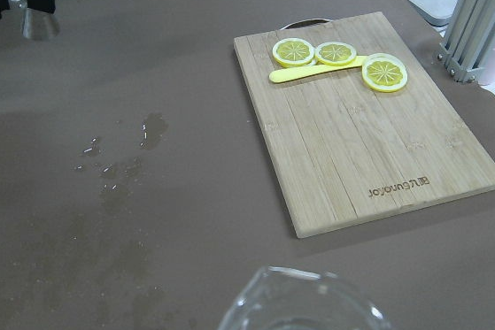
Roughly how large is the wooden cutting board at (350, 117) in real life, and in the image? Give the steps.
Physical size ~ 23.9 cm
Opposite edges: (264, 139), (442, 94)
Size in pixels = sqrt((442 - 264)**2 + (139 - 94)**2) = 184 px
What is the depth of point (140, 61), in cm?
61.0
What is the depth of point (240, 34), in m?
0.645
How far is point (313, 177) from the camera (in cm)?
45.4
